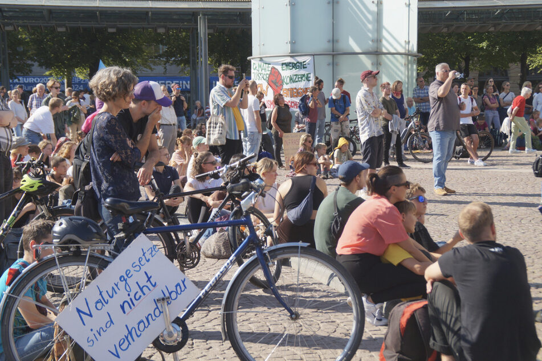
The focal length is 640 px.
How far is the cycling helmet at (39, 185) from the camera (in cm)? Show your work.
Edge pixels: (22, 177), (59, 187)
Real span: about 31.3 cm
Span in pixels = sqrt((59 - 22)^2 + (187 - 177)^2) = 38 px
Depth = focal length * real span / span in pixels = 640 * 31.3 / 38 = 527.2 cm
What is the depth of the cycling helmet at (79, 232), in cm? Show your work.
Edge pixels: (52, 237), (106, 236)
Real span: about 31.1 cm
Span in pixels = sqrt((106 - 52)^2 + (237 - 236)^2) = 54 px
Depth = focal length * real span / span in pixels = 640 * 31.1 / 54 = 368.6 cm
